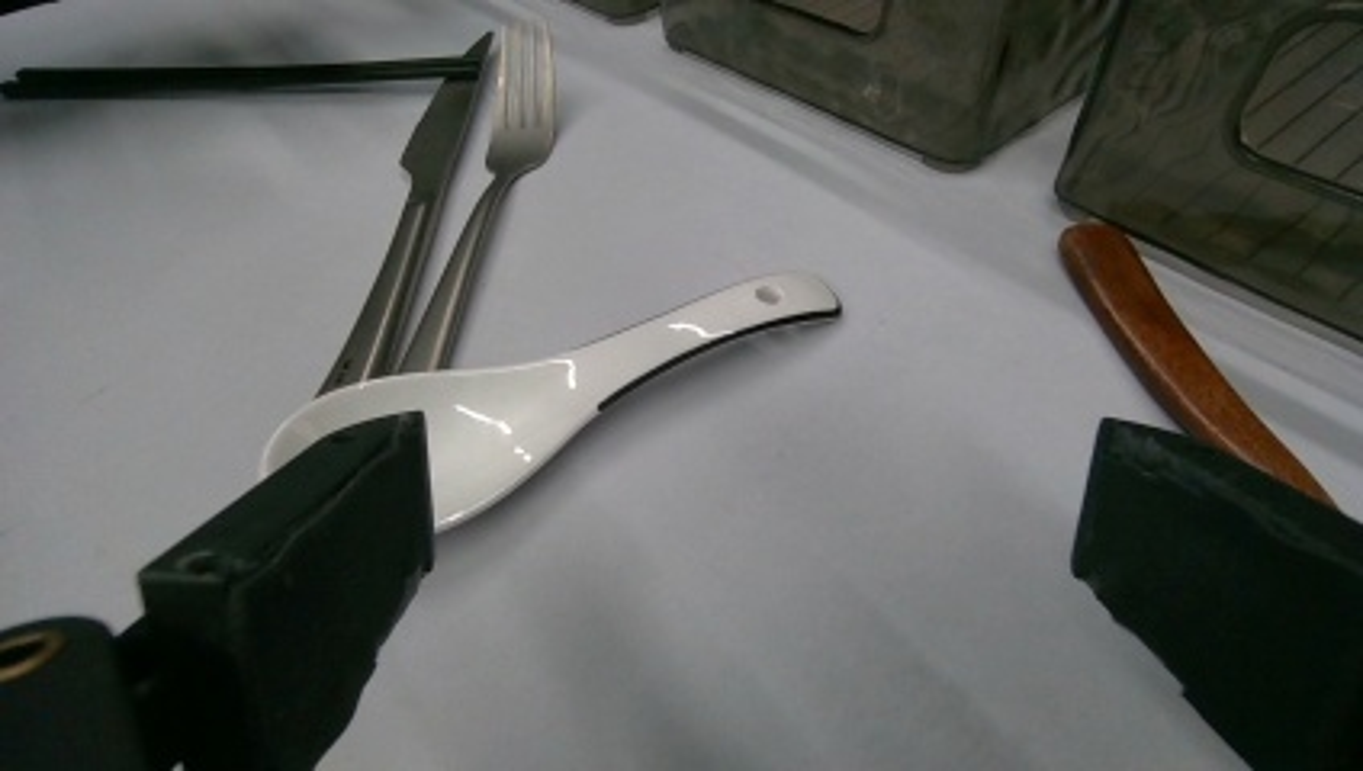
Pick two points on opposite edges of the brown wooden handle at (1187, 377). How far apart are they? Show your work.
Actual size ≈ 1.5 cm
Edges: (1157, 401), (1208, 361)
Size in pixels = sqrt((1208 - 1157)^2 + (401 - 361)^2) = 65 px
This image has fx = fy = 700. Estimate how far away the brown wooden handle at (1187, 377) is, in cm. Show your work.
Distance from the camera = focal length * actual size / size in pixels = 700 * 1.5 / 65 = 16.2 cm
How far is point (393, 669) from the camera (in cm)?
13.1
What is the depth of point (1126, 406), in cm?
15.1
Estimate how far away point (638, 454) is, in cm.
15.7
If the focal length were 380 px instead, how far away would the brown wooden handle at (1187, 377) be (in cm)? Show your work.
Distance from the camera = focal length * actual size / size in pixels = 380 * 1.5 / 65 = 8.8 cm
